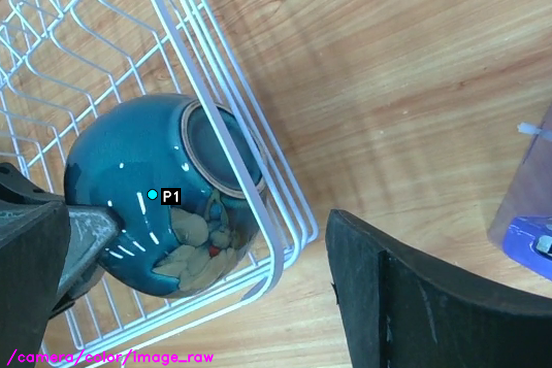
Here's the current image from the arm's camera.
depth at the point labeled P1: 8.3 in
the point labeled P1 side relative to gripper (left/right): left
